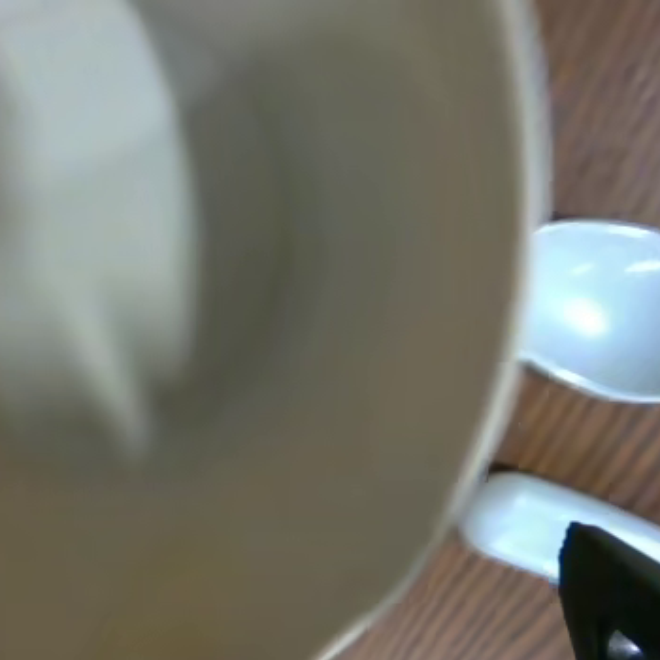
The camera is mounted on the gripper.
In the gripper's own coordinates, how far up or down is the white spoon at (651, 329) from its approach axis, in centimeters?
It's 2.3 cm up.

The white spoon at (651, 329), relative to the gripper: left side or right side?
Right, I think.

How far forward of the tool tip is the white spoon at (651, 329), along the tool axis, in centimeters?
The white spoon at (651, 329): 3.7 cm.

